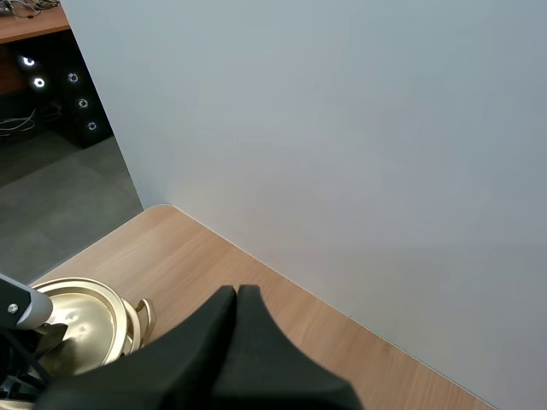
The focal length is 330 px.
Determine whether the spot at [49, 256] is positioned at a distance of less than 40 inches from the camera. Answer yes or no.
no
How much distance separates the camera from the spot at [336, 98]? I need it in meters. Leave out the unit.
0.345
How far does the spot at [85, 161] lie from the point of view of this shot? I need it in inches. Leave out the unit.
84.4
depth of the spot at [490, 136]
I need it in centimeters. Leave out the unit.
27.7
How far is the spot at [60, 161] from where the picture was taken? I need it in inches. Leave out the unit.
84.2
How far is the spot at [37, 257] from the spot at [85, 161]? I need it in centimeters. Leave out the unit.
80.0
